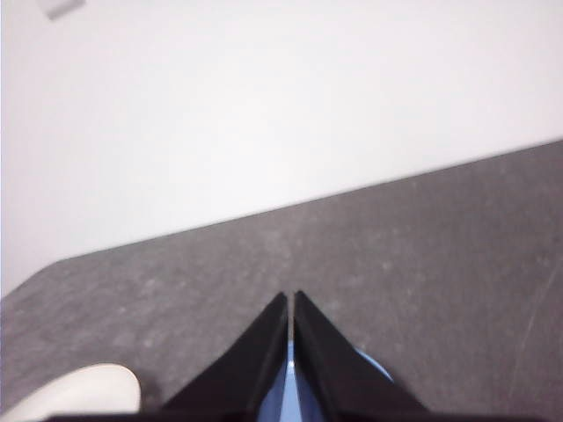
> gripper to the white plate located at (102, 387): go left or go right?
left
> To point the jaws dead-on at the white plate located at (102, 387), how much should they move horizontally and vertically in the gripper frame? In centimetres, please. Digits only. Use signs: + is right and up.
[-21.4, -28.4]
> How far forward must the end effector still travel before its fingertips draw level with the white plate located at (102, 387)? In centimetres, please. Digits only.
24.9
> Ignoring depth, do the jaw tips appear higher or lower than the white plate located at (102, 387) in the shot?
higher
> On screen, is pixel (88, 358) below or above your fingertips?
below
